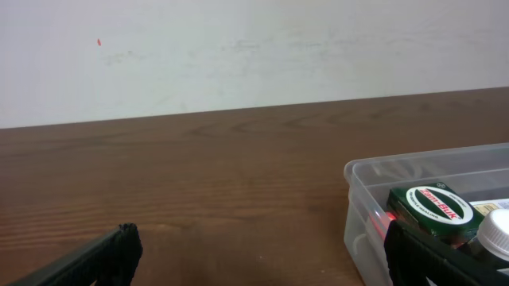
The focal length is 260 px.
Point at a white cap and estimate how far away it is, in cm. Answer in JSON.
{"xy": [494, 226], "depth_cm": 16.2}
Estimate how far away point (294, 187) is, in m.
0.372
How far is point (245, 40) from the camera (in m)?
0.534
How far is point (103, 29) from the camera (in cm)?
48.7
